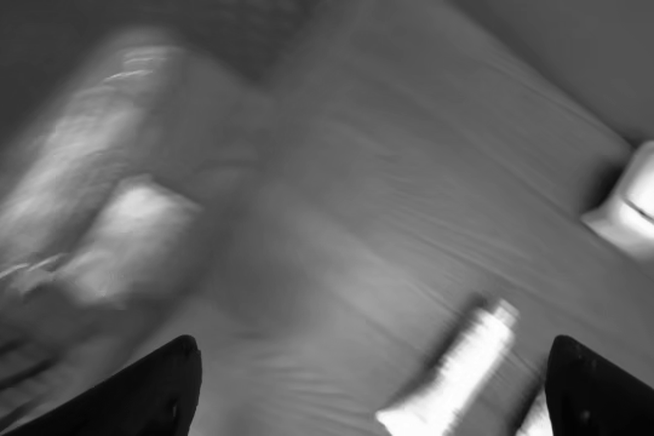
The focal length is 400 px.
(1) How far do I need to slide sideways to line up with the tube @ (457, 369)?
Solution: Something like 4.4 inches right.
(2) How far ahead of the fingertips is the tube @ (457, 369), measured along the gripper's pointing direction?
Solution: About 11.4 inches, forward only.
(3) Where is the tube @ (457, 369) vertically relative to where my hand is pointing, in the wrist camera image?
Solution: 12.5 inches down in the tool frame.
